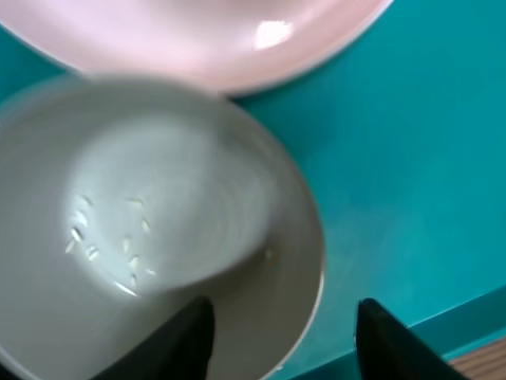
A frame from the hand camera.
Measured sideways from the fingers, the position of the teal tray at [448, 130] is 0.075 m to the right.
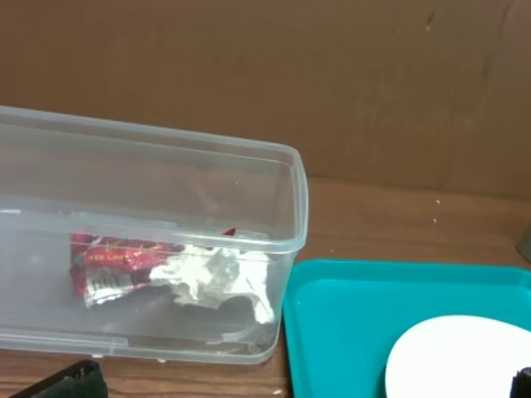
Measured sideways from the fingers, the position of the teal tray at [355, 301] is 0.042 m to the right.
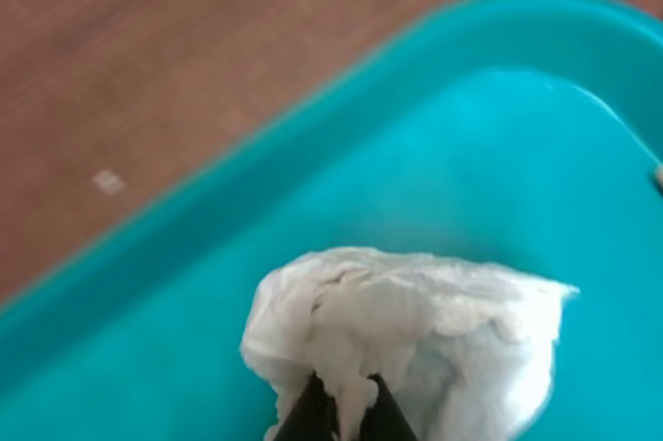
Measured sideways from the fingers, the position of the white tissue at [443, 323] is 0.021 m to the right.
